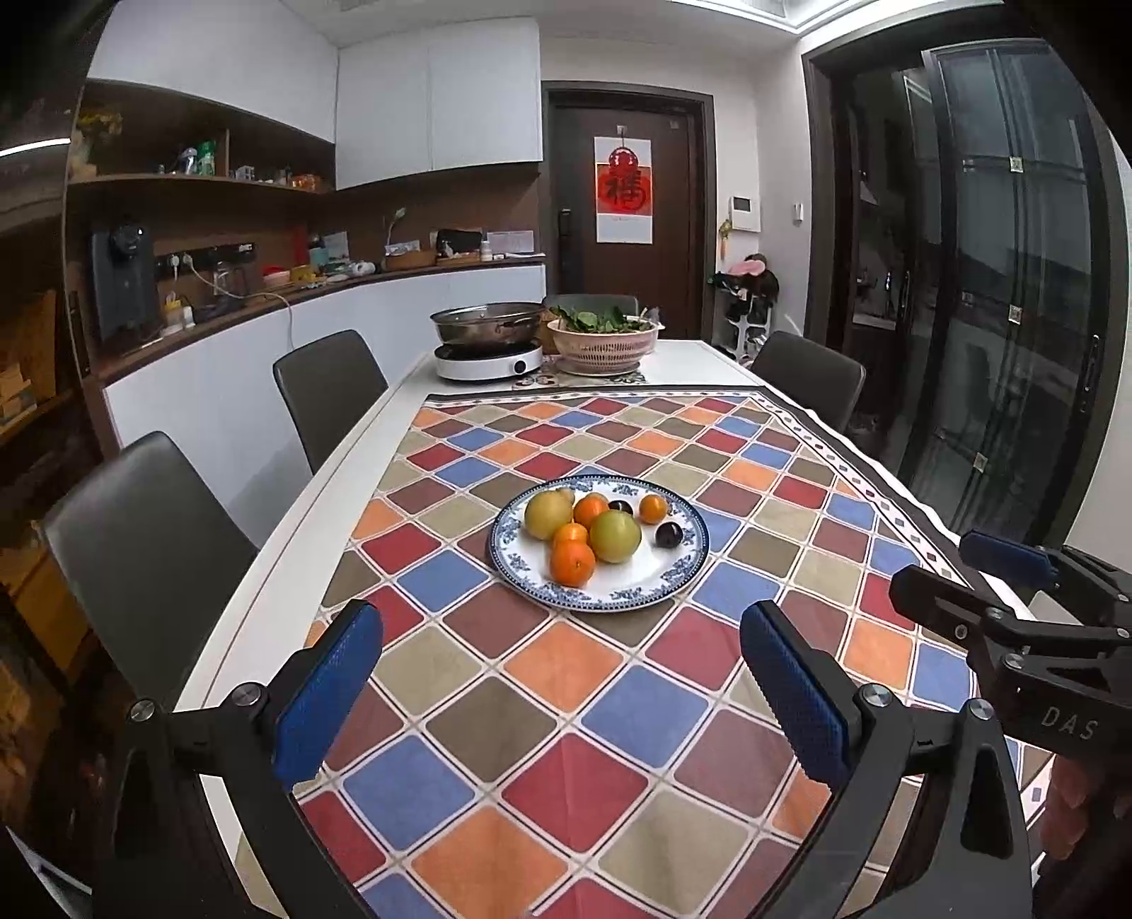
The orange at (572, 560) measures 4 centimeters across.
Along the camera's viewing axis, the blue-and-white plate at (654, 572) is 39 centimeters out.
